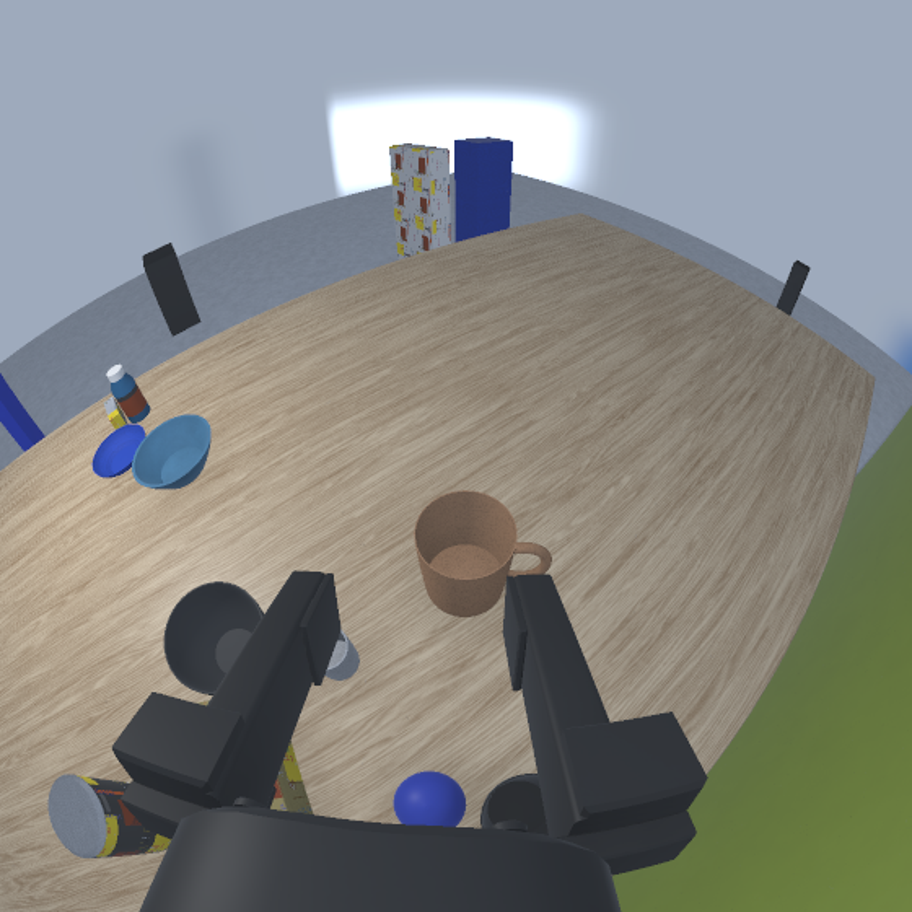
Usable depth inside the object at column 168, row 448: 3.7 centimeters
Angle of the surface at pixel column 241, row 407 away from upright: 90 deg
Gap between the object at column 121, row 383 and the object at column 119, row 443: 3.4 centimeters
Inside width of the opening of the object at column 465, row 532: 8.2 centimeters
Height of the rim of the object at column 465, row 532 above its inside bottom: 9.2 centimeters
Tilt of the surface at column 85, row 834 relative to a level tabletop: 0 deg
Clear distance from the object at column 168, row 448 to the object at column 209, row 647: 17.3 centimeters
